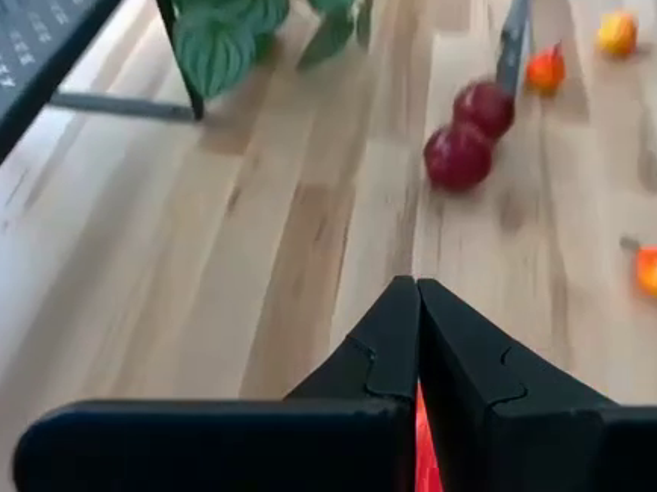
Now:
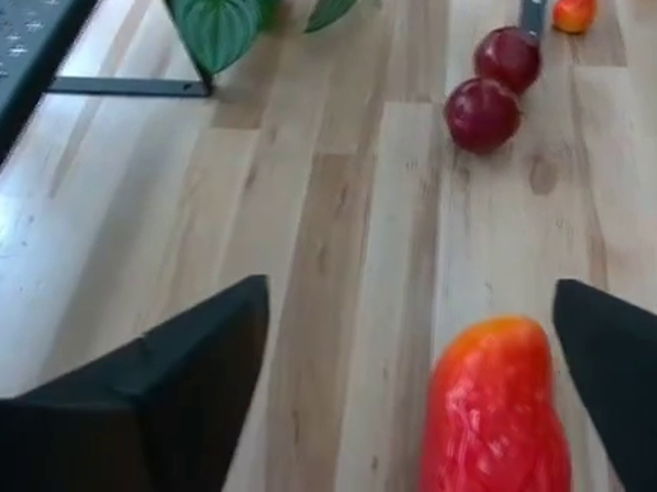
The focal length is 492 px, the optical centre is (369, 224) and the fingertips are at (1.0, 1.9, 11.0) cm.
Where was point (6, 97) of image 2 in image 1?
[12, 102]
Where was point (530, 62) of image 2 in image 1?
[504, 115]
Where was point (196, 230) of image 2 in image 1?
[175, 247]
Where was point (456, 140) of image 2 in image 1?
[432, 179]
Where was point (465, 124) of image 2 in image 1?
[442, 165]
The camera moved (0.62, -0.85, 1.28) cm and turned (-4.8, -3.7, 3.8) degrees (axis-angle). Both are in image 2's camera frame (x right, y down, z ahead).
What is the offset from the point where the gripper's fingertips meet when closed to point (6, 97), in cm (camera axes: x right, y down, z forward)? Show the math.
In image 1: (12, 102)
Lens distortion: small
Without the rotation = (12, 102) rotated by (4.8, 3.7, -3.8) degrees = (43, 86)
Disparity in x = 43 - 6 = 37 px
Pixels from centre = 43 - 369 = -326 px
Depth = (focal length · move right - pixels from centre · move ahead) / disparity = (492 · 0.62 - (-326) · 1.28) / 37 = (305.04 - (-417.28)) / 37 = 722.32 / 37 = 19.5 cm
Right of the camera ≈ -14.6 cm
Down from the camera ≈ -5.1 cm
Offset = (right, down, depth) - fingertips = (-14.6, -5.1, 19.5) - (1.0, 1.9, 11.0) = (-15.6, -7.0, 8.5) cm
Between the fingers? no
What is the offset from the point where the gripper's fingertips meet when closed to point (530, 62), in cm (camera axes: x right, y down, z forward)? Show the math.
In image 1: (504, 115)
Lens distortion: small
Without the rotation = (504, 115) rotated by (4.8, 3.7, -3.8) degrees = (533, 58)
Disparity in y = 58 - 62 = -4 px, too small to triangulate
Depth by eye ≈ 32.5 cm
Right of the camera = (x - centre x) · depth / focal length = (530 - 369) · 32.5 / 492 = 10.6 cm
Down from the camera = (y - centre y) · depth / focal length = (62 - 224) · 32.5 / 492 = -10.7 cm
Offset = (right, down, depth) - fingertips = (10.6, -10.7, 32.5) - (1.0, 1.9, 11.0) = (9.6, -12.6, 21.5) cm
Between the fingers? no
